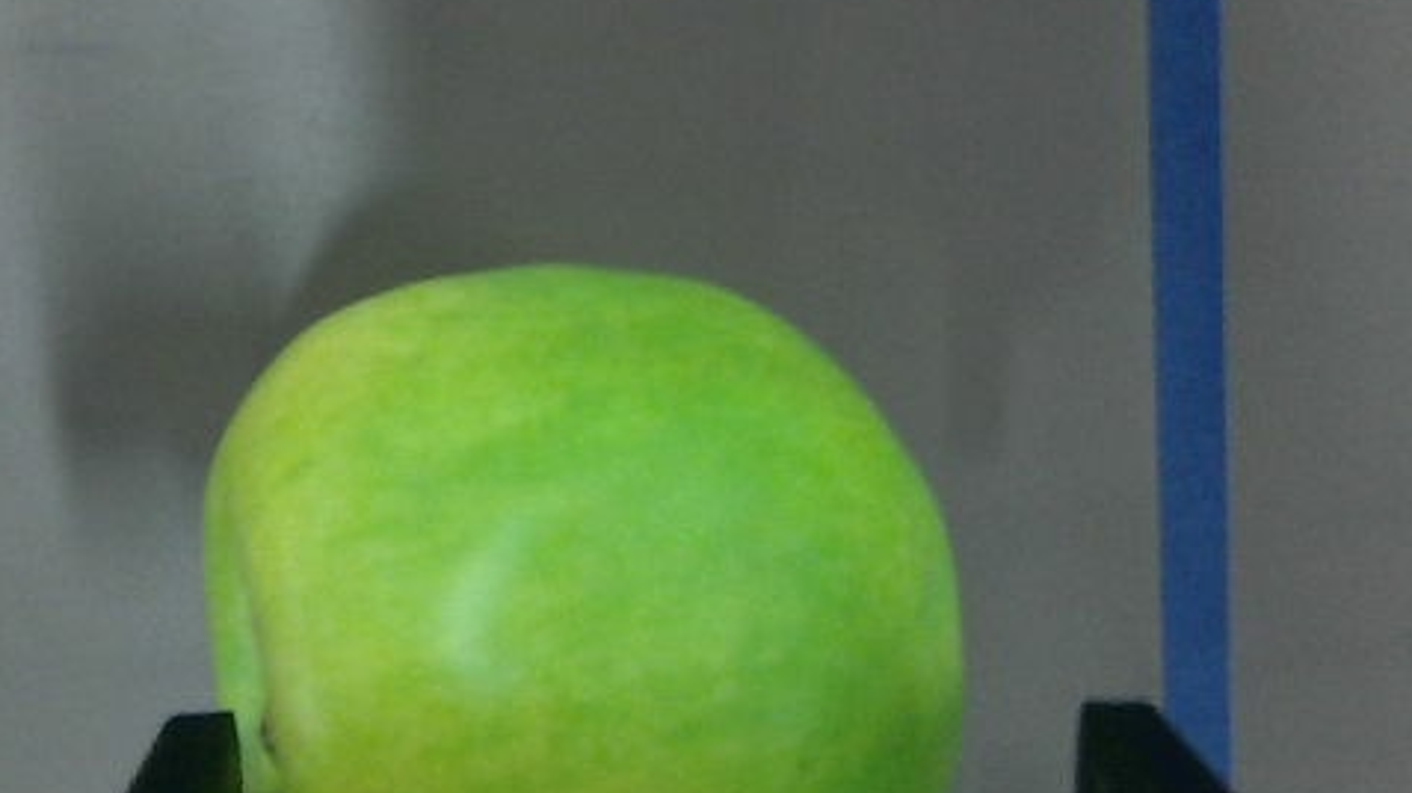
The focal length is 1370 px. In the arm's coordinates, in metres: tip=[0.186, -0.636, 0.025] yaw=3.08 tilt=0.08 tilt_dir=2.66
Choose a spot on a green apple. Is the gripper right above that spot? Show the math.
Green apple: pixel (584, 587)
Where the gripper would land: (650, 737)
Error right in the image ≈ -0.009 m
Error up in the image ≈ 0.026 m
Image right, in the arm's axes = (cos(yaw), sin(yaw)) = (cos(3.08), sin(3.08)) = (-0.998, 0.062)
Image up, in the arm's axes = (-sin(yaw), cos(yaw)) = (-0.062, -0.998)
Move = error right × image right + error up × image up = -0.009 × (-0.998, 0.062) + 0.026 × (-0.062, -0.998) = (0.007, -0.027) m
New position = tip + move = (0.186, -0.636) + (0.007, -0.027) = (0.193, -0.663) m
Length of the move = √(0.007² + (-0.027)²) = 0.028 m
Lined up (within 0.02 m)? 0.028 ≥ 0.02, so no
